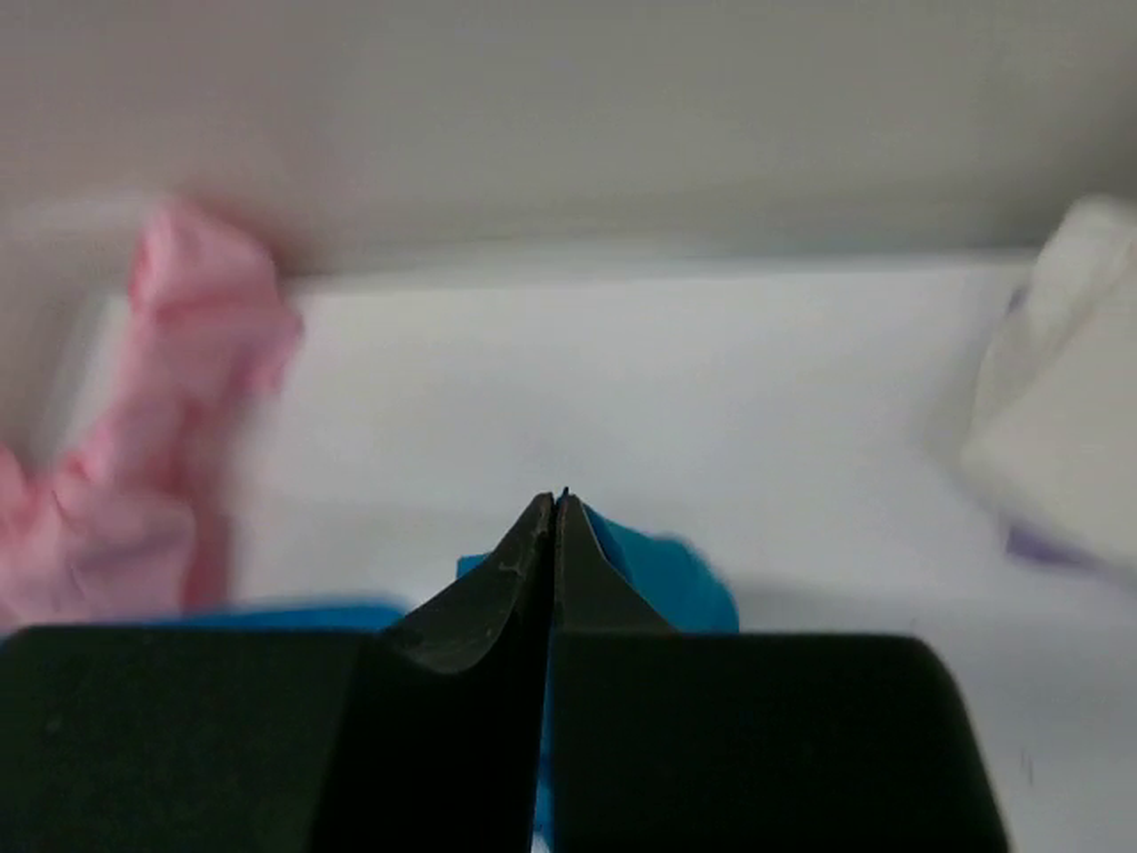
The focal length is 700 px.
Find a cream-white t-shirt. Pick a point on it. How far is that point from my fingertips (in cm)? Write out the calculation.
Where the fingertips would meet: pixel (556, 511), depth ~ 14.9 cm
Cream-white t-shirt: pixel (1066, 391), depth ~ 42.6 cm
Forward = object depth - fingertip depth = 42.6 - 14.9 = 27.7 cm
Right of the fingertips ~ 30.4 cm
Down from the fingertips ~ -3.7 cm
Distance = sqrt(forward**2 + right**2 + down**2) = sqrt(27.7**2 + 30.4**2 + (-3.7)**2) = 41.3 cm
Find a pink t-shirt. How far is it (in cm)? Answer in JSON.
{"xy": [160, 427], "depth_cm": 58.3}
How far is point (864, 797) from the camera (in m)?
0.030
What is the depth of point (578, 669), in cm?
3.3
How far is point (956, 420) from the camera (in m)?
0.507
